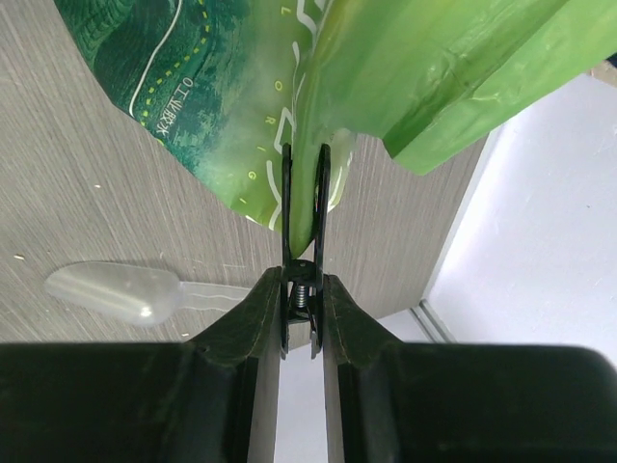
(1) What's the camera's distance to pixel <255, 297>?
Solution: 10.7cm, roughly.
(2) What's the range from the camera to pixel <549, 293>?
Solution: Depth: 46.4cm.
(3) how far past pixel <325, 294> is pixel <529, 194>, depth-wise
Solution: Roughly 34.5cm.
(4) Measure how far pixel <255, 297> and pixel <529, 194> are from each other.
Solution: They're about 45.4cm apart.
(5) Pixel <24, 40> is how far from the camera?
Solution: Pixel <24, 40> sits about 21.8cm away.
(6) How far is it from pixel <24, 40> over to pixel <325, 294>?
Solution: I get 24.0cm.
